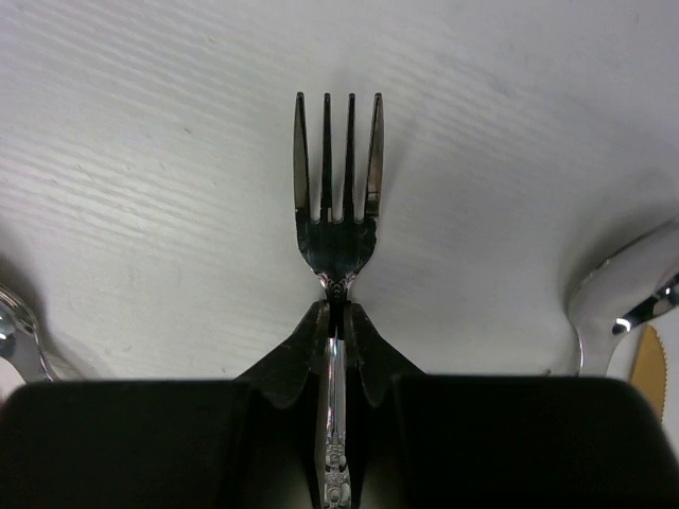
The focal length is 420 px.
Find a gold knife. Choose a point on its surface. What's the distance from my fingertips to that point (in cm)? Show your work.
Where the fingertips would meet: at (335, 311), depth ~ 14.9 cm
Gold knife: at (649, 370), depth ~ 16.5 cm
Ahead = object depth - fingertip depth = 16.5 - 14.9 = 1.6 cm
Right of the fingertips ~ 12.5 cm
Down from the fingertips ~ 2.6 cm
Total distance = sqrt(ahead**2 + right**2 + down**2) = sqrt(1.6**2 + 12.5**2 + 2.6**2) = 12.9 cm
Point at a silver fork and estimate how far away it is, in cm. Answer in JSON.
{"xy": [335, 248], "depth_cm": 12.8}
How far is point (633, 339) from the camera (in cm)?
15.9
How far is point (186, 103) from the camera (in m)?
0.117
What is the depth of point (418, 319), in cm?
15.2
